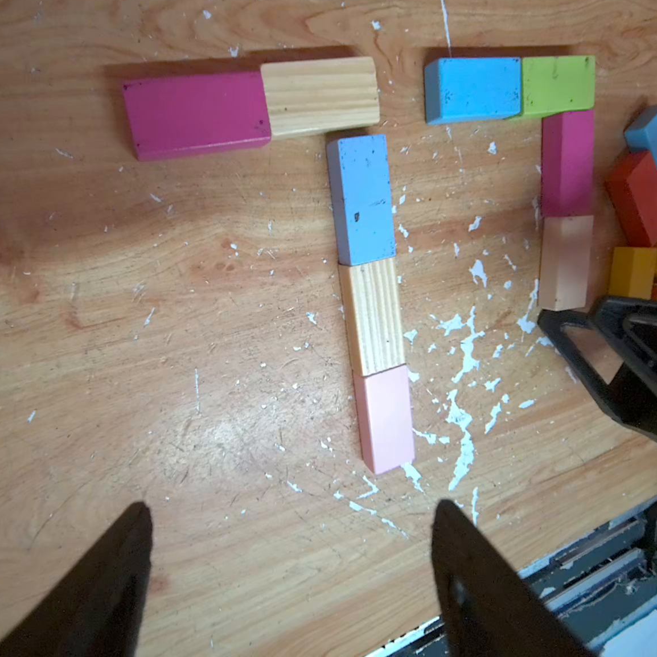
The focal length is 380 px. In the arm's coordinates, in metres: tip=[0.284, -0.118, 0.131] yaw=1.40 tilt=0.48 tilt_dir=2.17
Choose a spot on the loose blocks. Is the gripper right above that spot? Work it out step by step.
Loose blocks: at (639, 197)
Spot straight below the gripper: (215, 377)
Gap right in the picture ≈ 0.299 m
Gap up in the picture ≈ 0.095 m
Picture right, in the arm's axes = (cos(yaw), sin(yaw)) = (cos(1.40), sin(1.40)) = (0.170, 0.985)
Picture up, in the arm's axes = (-sin(yaw), cos(yaw)) = (-0.985, 0.170)
Move = gap right × picture right + gap up × picture up = 0.299 × (0.170, 0.985) + 0.095 × (-0.985, 0.170) = (-0.043, 0.311) m
New position = tip + move = (0.284, -0.118) + (-0.043, 0.311) = (0.241, 0.193) m
Distance to move = √((-0.043)² + 0.311²) = 0.314 m
Lined up (within 0.02 m)? 0.314 ≥ 0.02, so no
